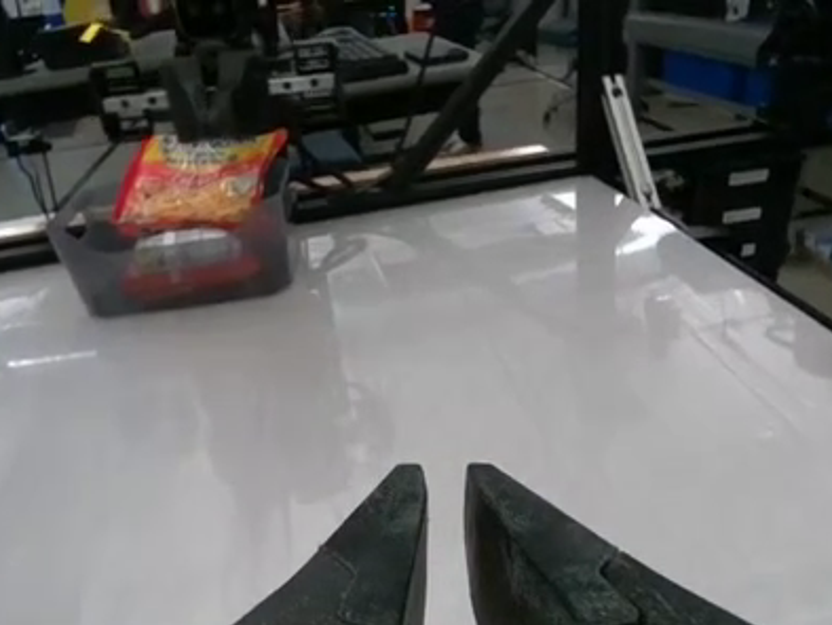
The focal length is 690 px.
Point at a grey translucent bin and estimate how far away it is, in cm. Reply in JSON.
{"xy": [182, 267], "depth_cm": 56.5}
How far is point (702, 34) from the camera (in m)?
2.759
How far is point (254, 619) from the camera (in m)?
0.062
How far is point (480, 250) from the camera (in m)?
0.609
